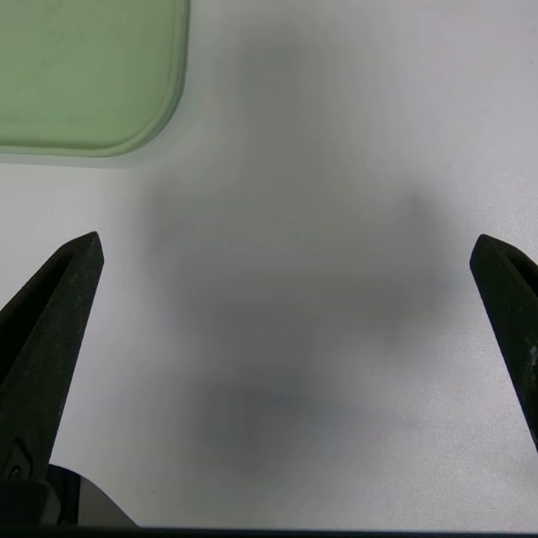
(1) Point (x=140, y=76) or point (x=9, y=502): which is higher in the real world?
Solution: point (x=9, y=502)
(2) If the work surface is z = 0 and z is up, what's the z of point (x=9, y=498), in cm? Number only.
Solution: 14.6
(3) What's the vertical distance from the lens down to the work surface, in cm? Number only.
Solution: 18.8
